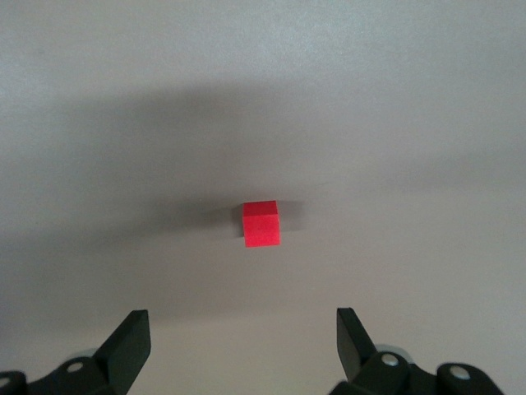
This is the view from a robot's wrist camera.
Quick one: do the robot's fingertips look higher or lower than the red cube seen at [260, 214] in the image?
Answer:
Lower.
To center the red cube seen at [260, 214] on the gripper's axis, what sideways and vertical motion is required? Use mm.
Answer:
8 mm to the right, 27 mm up.
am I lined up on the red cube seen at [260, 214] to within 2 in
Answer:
Yes.
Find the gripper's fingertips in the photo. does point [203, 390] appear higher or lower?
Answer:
Lower.
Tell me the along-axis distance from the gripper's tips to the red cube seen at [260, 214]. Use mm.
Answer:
About 152 mm.
